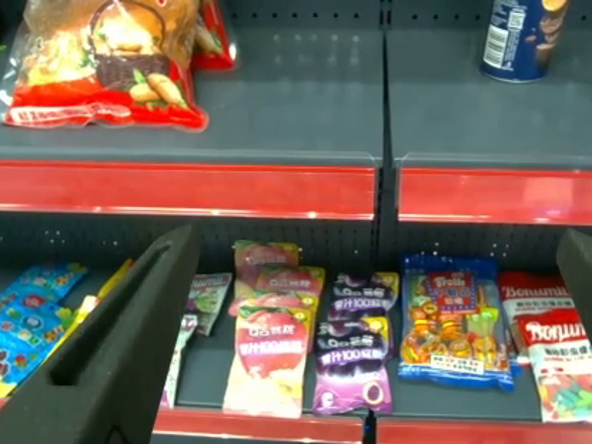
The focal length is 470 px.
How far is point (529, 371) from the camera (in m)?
0.674
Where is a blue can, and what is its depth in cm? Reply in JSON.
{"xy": [532, 36], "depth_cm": 42.2}
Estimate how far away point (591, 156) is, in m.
0.351
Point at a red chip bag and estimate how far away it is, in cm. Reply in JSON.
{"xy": [214, 44], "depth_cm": 47.3}
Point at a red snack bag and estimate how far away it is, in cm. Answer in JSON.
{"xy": [100, 56], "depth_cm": 37.8}
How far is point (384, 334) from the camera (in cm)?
70.2
